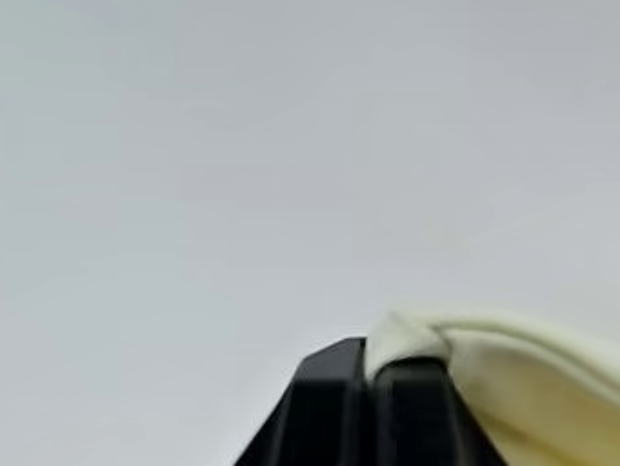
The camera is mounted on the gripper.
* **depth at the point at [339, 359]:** 81 millimetres
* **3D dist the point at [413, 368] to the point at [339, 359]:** 12 millimetres
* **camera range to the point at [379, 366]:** 78 millimetres
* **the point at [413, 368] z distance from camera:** 76 millimetres
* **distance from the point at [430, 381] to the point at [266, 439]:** 23 millimetres
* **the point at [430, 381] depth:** 72 millimetres
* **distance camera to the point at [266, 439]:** 66 millimetres
